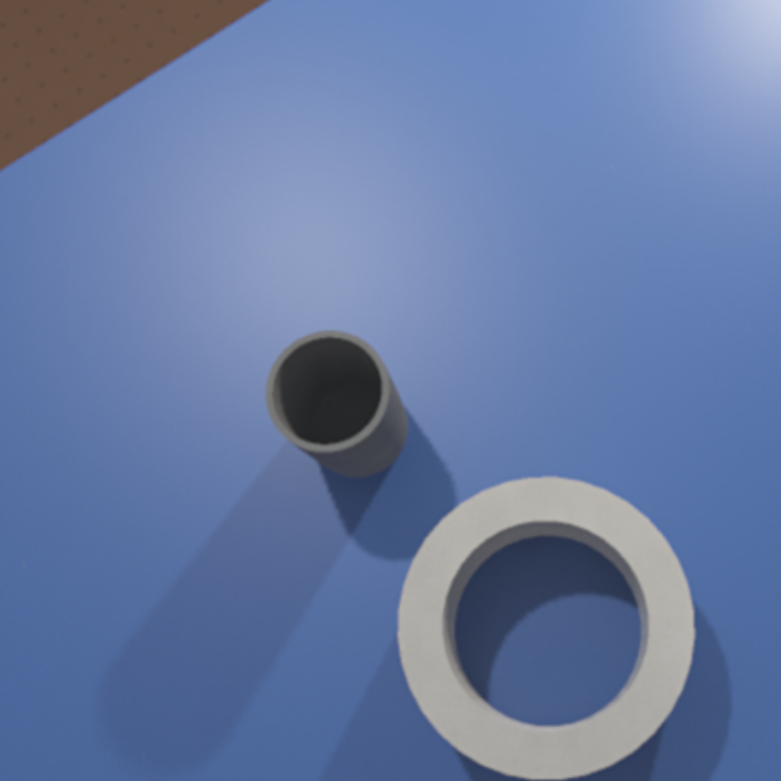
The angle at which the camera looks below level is 74°.
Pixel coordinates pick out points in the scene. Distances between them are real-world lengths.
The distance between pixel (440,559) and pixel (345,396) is 3.8 in.
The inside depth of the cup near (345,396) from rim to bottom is 2.5 in.
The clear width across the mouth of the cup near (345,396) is 1.6 in.
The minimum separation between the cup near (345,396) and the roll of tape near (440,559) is 1.5 in.
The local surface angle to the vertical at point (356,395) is 90°.
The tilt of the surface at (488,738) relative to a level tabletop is 0°.
